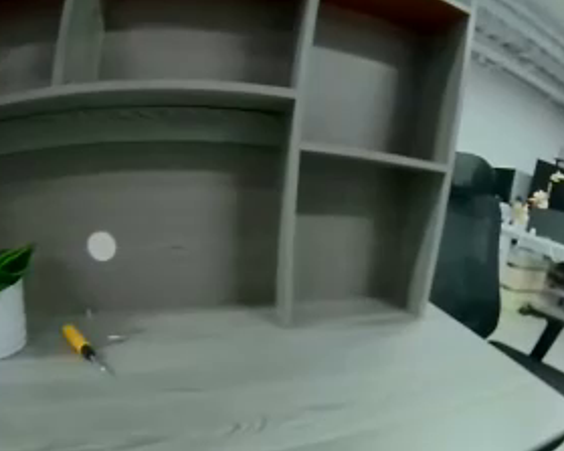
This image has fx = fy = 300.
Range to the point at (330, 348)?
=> 16.2 inches
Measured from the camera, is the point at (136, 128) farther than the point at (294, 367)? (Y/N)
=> Y
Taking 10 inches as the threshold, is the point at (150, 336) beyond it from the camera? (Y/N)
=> Y
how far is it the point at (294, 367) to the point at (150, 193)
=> 14.6 inches
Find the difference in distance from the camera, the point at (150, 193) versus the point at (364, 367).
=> 6.9 inches
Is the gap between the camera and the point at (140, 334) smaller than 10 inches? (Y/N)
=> N
